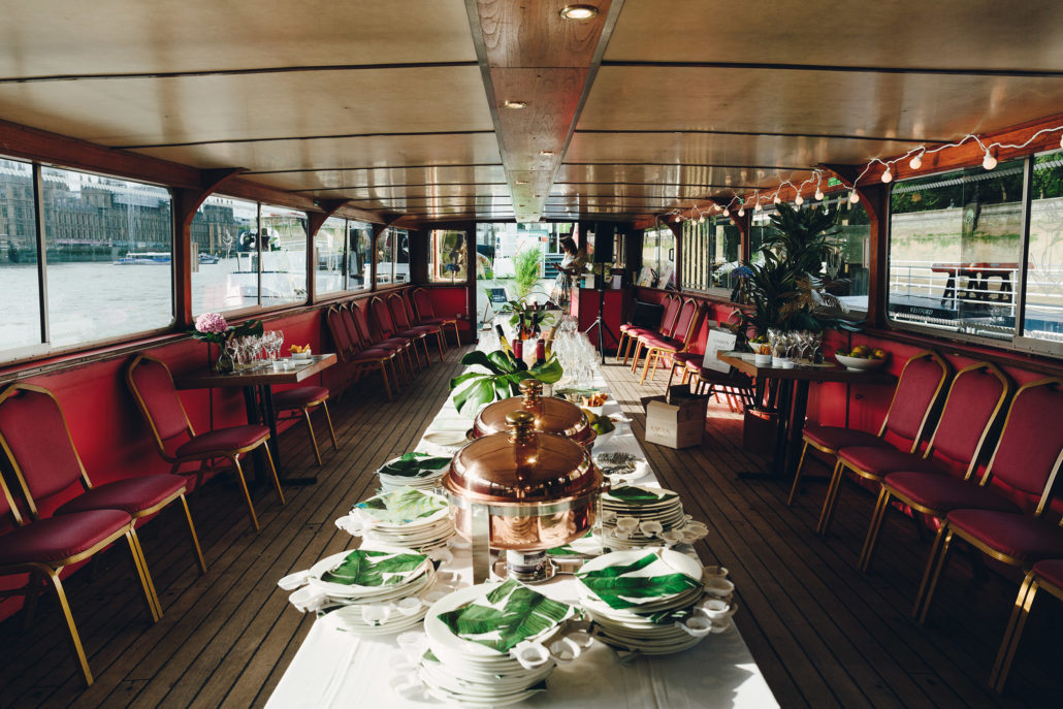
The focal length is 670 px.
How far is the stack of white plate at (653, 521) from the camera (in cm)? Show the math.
Opposite edges: (600, 533), (707, 527)
Physical size ≈ 28.6 cm
Apparent size = √((707 − 600)² + (533 − 527)²) = 107 px
Distance from the camera = focal length × physical size / apparent size = 670 × 28.6 / 107 = 179.1 cm
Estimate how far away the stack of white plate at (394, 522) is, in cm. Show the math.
Opposite edges: (338, 518), (452, 536)
Physical size ≈ 30.5 cm
Apparent size = √((452 − 338)² + (536 − 518)²) = 115 px
Distance from the camera = focal length × physical size / apparent size = 670 × 30.5 / 115 = 177.7 cm
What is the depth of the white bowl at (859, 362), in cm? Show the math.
Opposite edges: (834, 355), (884, 362)
Physical size ≈ 36.5 cm
Apparent size = √((884 − 834)² + (362 − 355)²) = 50 px
Distance from the camera = focal length × physical size / apparent size = 670 × 36.5 / 50 = 489.1 cm
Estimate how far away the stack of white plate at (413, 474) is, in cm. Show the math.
Opposite edges: (375, 471), (448, 469)
Physical size ≈ 22.8 cm
Apparent size = √((448 − 375)² + (471 − 469)²) = 73 px
Distance from the camera = focal length × physical size / apparent size = 670 × 22.8 / 73 = 209.3 cm
